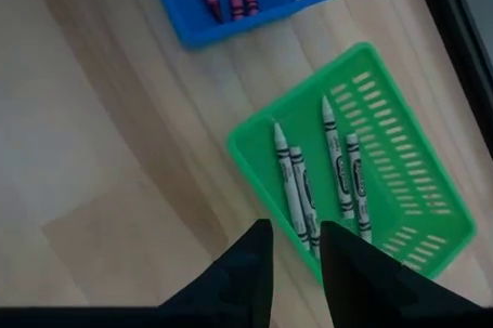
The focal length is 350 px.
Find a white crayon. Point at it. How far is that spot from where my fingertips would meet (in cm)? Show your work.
Where the fingertips would meet: at (299, 233), depth ~ 10.9 cm
White crayon: at (329, 120), depth ~ 25.8 cm
Forward = object depth - fingertip depth = 25.8 - 10.9 = 14.9 cm
Right of the fingertips ~ 3.6 cm
Down from the fingertips ~ -5.7 cm
Distance = sqrt(forward**2 + right**2 + down**2) = sqrt(14.9**2 + 3.6**2 + (-5.7)**2) = 16.4 cm
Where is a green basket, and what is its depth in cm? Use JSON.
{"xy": [423, 225], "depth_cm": 26.6}
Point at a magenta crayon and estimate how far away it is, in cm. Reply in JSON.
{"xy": [216, 8], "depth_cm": 23.3}
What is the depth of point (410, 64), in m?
0.30
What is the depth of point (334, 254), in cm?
9.0
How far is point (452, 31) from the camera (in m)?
0.30
